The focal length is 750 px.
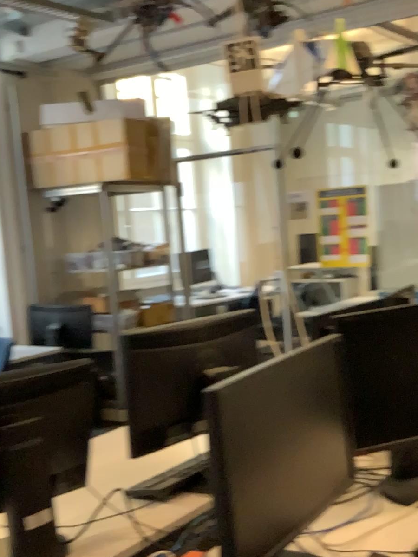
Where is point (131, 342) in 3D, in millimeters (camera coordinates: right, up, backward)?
(-213, -177, -2076)

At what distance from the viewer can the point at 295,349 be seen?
1585mm

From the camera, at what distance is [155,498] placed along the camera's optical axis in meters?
2.10

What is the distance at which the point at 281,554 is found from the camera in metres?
1.64

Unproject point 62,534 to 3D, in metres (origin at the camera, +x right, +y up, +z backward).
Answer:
(-0.38, -0.65, -1.91)

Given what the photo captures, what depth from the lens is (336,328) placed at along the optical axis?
1.84m

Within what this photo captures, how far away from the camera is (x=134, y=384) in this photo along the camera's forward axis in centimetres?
208

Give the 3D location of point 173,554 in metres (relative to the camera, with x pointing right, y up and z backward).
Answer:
(-0.08, -0.65, -1.76)

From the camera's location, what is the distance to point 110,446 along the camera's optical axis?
7.08 ft

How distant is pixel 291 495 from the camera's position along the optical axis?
4.97 ft

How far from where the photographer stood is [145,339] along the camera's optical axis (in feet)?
6.89

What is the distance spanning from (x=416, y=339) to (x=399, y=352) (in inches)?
2.5

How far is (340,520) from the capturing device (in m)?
1.83
